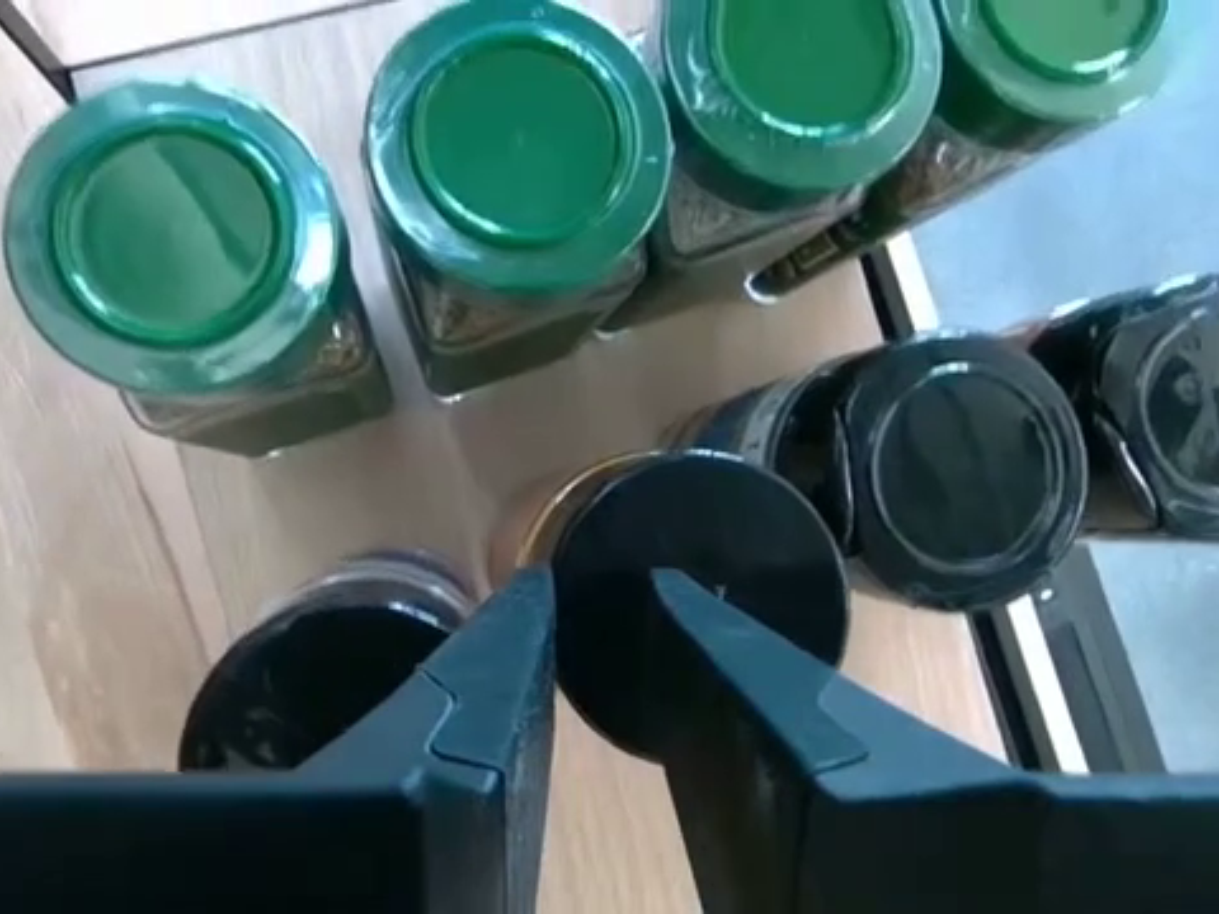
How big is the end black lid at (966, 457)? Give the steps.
Real span ≈ 4.1 cm
Edges: (956, 336), (979, 607)
Span in the image = sqrt((979 - 956)^2 + (607 - 336)^2) = 272 px
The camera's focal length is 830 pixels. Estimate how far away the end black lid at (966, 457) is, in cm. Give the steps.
Distance = focal length * real span / span in the image = 830 * 4.1 / 272 = 12.5 cm
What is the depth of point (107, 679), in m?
0.250
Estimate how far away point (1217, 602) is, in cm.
113.9
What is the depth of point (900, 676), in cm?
23.3
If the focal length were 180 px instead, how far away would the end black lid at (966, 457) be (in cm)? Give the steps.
Distance = focal length * real span / span in the image = 180 * 4.1 / 272 = 2.7 cm
